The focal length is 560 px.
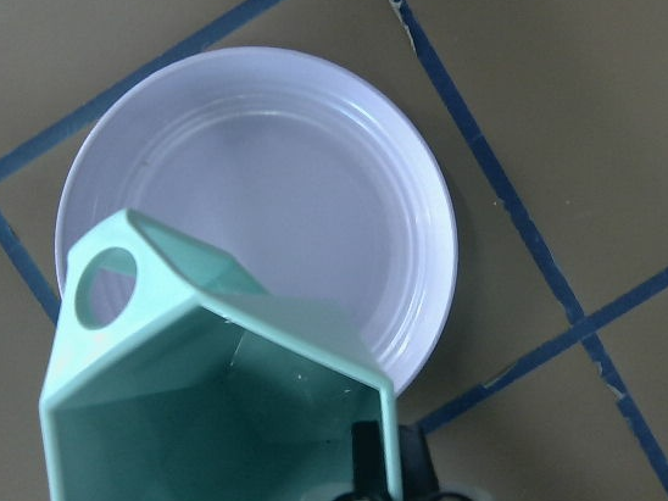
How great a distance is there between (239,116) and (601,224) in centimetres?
20.2

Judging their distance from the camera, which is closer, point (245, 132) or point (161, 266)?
point (161, 266)

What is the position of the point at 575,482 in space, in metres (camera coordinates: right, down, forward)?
(0.136, 0.131, 0.314)

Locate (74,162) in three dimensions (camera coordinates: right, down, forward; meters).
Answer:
(-0.131, -0.044, 0.288)

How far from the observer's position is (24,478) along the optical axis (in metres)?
0.318

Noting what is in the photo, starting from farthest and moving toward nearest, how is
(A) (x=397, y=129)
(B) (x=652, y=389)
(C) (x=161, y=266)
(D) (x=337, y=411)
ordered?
(B) (x=652, y=389) → (A) (x=397, y=129) → (D) (x=337, y=411) → (C) (x=161, y=266)

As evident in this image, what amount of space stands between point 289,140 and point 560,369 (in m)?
0.194

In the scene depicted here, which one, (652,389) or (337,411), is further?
(652,389)

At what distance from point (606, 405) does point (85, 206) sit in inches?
11.83

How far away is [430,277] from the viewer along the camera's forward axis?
29.8cm

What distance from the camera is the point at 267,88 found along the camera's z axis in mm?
291

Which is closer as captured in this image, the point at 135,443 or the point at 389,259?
the point at 135,443

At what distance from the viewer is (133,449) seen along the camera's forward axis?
0.529 feet

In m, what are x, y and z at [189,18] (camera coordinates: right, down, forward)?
(-0.075, -0.121, 0.296)

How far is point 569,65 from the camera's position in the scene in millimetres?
297

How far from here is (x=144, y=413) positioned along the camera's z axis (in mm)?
172

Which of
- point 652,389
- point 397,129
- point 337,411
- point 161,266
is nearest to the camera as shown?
point 161,266

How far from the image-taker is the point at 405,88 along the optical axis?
0.299 metres

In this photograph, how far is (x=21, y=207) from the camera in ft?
1.000

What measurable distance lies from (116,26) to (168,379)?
7.99 inches

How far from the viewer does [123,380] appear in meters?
0.159

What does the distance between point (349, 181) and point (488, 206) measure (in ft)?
0.251
